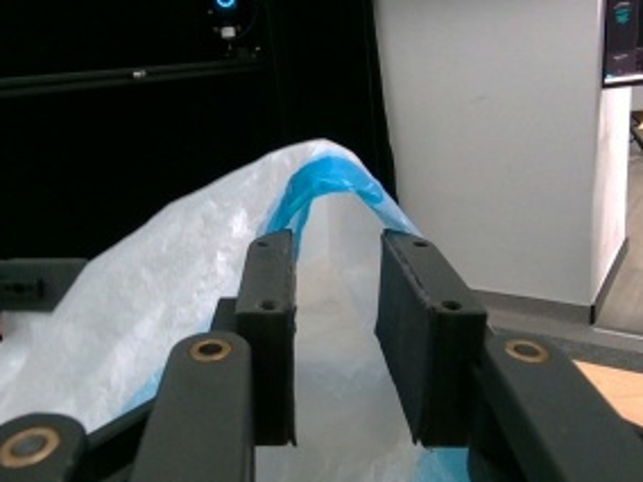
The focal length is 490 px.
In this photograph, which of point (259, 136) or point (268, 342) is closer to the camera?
point (268, 342)

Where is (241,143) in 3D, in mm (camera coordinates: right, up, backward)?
(-264, 317, -1596)

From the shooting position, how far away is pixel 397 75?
74.43 inches

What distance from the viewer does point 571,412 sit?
0.204ft

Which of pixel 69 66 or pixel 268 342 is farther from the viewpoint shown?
pixel 69 66

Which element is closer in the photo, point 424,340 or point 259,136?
point 424,340

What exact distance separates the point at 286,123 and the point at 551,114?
2.844 ft

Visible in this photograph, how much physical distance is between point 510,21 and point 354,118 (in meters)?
0.599

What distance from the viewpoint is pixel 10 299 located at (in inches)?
8.32

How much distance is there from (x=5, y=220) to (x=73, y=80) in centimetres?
35.2

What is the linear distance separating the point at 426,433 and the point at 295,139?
1627 millimetres

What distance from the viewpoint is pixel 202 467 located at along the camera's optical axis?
0.172 feet

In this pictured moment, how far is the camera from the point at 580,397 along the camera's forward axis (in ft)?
0.214

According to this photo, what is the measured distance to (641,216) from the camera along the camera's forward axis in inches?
107.42

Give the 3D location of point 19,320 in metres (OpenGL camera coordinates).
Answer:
(-0.137, -0.036, -0.215)

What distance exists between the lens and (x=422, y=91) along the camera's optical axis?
6.100 ft

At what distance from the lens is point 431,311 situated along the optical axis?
0.262 ft

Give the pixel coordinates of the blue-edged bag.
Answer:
(191, 268)
